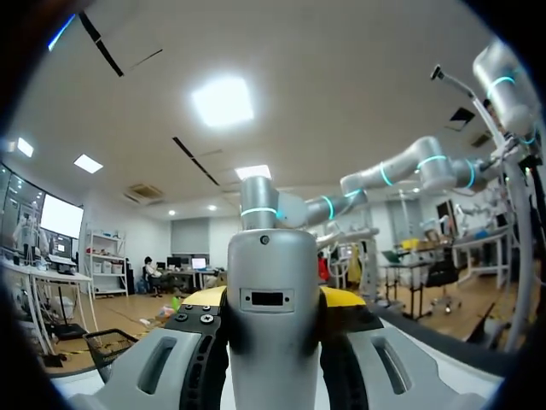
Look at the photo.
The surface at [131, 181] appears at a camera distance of 113.1 inches.
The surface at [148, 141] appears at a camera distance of 77.9 inches.
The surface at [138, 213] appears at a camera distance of 166.1 inches.
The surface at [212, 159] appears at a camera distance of 109.3 inches.
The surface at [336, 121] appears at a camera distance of 84.7 inches.
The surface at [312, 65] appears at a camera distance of 52.2 inches.
